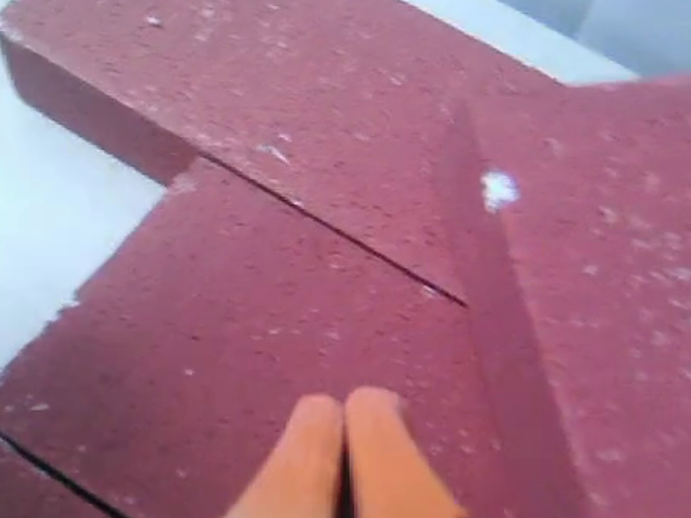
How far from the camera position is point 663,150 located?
256 millimetres

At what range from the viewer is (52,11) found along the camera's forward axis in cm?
32.1

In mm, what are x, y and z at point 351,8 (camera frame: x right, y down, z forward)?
(3, -111, 339)

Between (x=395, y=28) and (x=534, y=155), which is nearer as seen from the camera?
(x=534, y=155)

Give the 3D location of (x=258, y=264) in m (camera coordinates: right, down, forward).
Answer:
(-0.032, 0.002, 0.278)

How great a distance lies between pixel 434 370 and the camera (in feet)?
0.874

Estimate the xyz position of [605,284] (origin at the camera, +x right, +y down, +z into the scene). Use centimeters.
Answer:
(7.9, 0.8, 23.3)

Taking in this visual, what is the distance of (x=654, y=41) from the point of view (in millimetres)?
416

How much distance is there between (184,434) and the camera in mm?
249

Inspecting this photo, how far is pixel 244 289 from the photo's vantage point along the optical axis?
0.274 m

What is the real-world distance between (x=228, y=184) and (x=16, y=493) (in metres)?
0.126

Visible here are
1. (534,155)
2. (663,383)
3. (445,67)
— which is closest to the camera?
(663,383)

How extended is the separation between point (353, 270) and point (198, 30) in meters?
0.128

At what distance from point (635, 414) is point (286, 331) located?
0.379 ft

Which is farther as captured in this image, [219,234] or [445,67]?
[445,67]

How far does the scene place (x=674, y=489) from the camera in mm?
206

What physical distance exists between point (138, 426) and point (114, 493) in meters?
0.021

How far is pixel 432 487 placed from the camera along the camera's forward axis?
8.9 cm

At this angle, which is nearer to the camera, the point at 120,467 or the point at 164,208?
the point at 120,467

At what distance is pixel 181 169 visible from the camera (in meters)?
0.316

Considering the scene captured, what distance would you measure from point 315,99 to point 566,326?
0.145 meters

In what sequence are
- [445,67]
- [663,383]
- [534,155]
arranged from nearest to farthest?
[663,383], [534,155], [445,67]

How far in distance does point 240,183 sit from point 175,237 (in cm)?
3.3
